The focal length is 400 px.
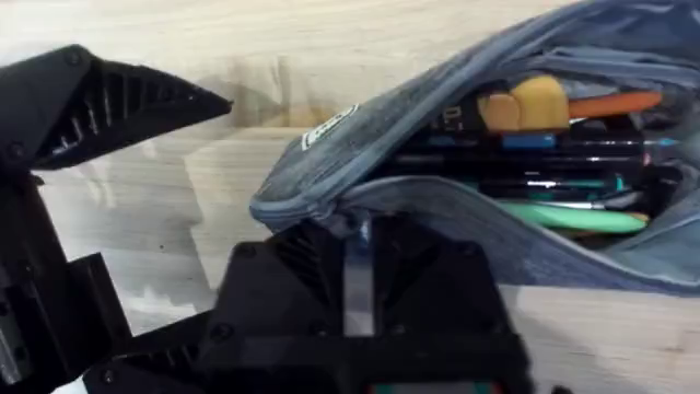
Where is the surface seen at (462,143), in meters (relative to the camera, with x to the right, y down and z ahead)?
(0.057, -0.025, 0.213)

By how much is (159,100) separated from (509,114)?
0.166 meters

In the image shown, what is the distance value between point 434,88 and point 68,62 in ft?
0.518

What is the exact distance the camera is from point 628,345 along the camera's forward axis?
22.7 centimetres

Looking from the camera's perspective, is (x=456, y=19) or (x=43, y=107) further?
(x=456, y=19)

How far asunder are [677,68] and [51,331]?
315 millimetres

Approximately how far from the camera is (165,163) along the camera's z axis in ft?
0.935

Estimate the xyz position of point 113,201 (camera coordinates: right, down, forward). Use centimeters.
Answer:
(-17.9, 0.8, 29.7)

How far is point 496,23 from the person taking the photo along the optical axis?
0.229 metres

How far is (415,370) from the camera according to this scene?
0.314ft

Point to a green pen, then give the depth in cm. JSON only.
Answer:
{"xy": [580, 219], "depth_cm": 20.2}

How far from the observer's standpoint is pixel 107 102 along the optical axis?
18.1cm

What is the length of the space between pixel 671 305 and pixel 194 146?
30.8 cm

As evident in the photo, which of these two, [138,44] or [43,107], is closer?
[43,107]

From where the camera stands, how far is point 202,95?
19.5 centimetres

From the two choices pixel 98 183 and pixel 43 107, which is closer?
pixel 43 107

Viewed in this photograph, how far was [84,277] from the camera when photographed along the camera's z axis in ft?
0.664

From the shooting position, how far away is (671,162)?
0.604ft
